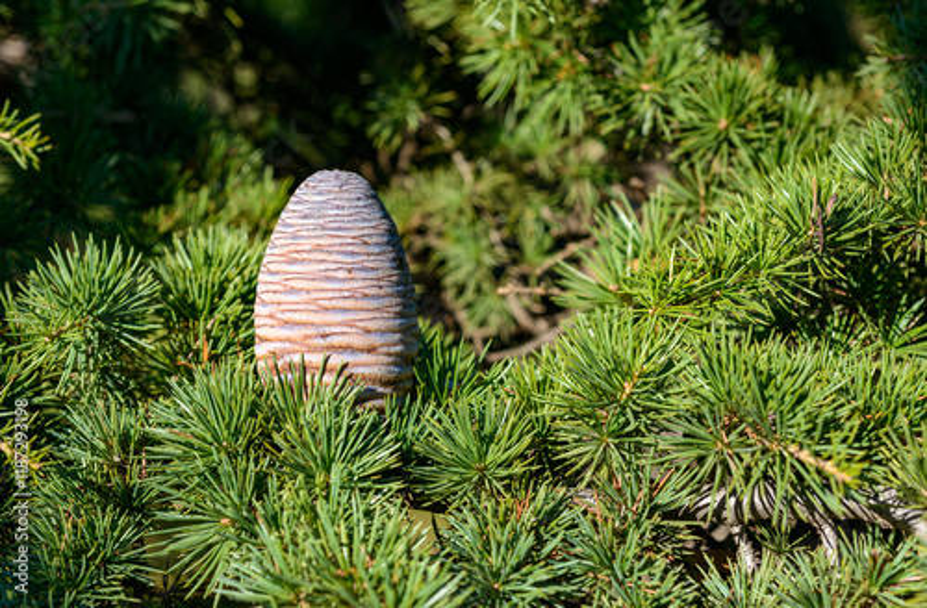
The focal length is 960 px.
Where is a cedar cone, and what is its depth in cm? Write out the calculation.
Location: (338, 288)
Edge pixels: (312, 175), (368, 403)
Size in pixels = √((368 - 312)² + (403 - 175)²) = 235 px
Real size ≈ 7.7 cm
Depth = focal length · real size / size in pixels = 960 · 7.7 / 235 = 31.5 cm
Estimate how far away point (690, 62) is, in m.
0.426
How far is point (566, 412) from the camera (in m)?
0.312
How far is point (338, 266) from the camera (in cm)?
31.4
